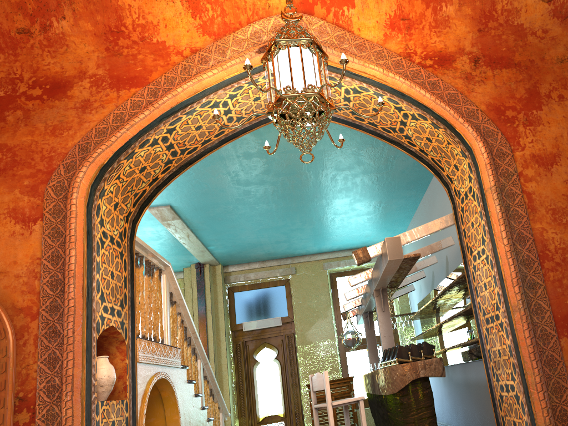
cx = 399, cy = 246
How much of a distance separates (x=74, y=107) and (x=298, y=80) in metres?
2.36

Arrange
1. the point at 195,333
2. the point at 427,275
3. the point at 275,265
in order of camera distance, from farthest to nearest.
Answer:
the point at 275,265 → the point at 427,275 → the point at 195,333

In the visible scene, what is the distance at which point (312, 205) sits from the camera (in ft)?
29.1

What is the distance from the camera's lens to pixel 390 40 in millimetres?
4888

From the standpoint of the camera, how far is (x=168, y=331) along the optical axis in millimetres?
6135

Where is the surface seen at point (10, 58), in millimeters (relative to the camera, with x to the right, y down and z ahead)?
(-3506, -1691, 4243)

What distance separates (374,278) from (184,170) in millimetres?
2762

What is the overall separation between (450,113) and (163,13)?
2.87 m

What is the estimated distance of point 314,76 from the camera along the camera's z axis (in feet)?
11.7

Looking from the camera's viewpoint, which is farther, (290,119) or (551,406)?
(551,406)

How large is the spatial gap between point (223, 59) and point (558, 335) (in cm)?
411

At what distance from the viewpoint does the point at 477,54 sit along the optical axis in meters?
5.02

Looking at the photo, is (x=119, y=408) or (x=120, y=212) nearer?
(x=119, y=408)

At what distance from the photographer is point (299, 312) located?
1167 centimetres

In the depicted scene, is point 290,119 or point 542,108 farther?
point 542,108

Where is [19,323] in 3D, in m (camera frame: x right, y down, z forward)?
(-2.96, 0.60, 3.70)

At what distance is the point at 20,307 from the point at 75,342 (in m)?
0.56

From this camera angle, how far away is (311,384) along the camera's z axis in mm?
5992

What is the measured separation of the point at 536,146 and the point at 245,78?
3038mm

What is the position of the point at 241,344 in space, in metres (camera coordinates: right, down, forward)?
(-3.74, 2.36, 11.39)

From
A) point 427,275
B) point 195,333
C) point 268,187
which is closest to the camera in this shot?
point 195,333

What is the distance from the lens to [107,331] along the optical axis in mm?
4397

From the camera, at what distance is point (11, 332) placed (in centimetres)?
366
